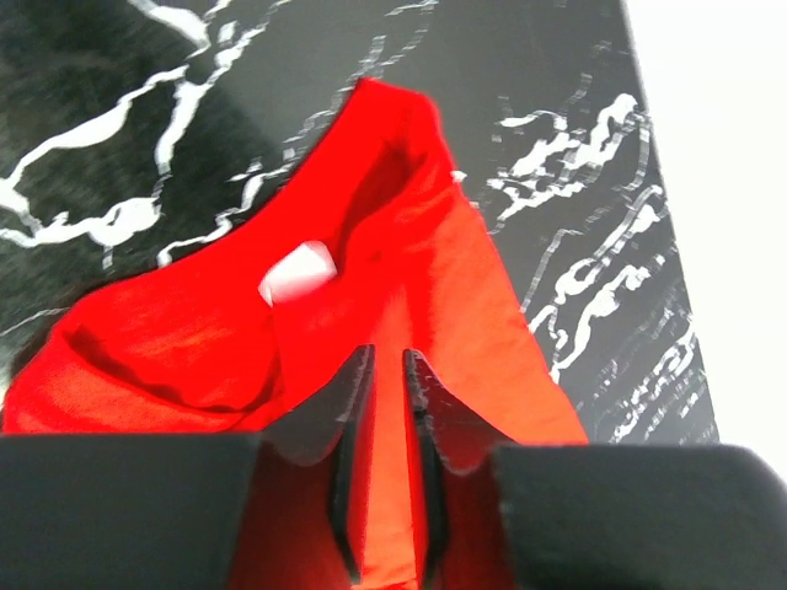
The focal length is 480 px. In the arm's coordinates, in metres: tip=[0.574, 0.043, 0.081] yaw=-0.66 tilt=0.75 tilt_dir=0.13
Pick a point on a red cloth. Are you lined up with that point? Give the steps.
Red cloth: at (174, 349)
Where the gripper would land if lowered straight down: (310, 302)
Error right in the picture: about -0.052 m
Error up in the picture: about -0.009 m
Picture right, in the arm's axes = (cos(yaw), sin(yaw)) = (cos(-0.66), sin(-0.66)) = (0.790, -0.613)
Picture up, in the arm's axes = (-sin(yaw), cos(yaw)) = (0.613, 0.790)
Move = error right * picture right + error up * picture up = -0.052 * (0.790, -0.613) + (-0.009) * (0.613, 0.790) = (-0.047, 0.025) m
Goal = tip + move = (0.574, 0.043) + (-0.047, 0.025) = (0.527, 0.068) m
Distance to move = sqrt((-0.047)^2 + 0.025^2) = 0.053 m
Lined up (within 0.02 m)? 0.053 >= 0.02, so no
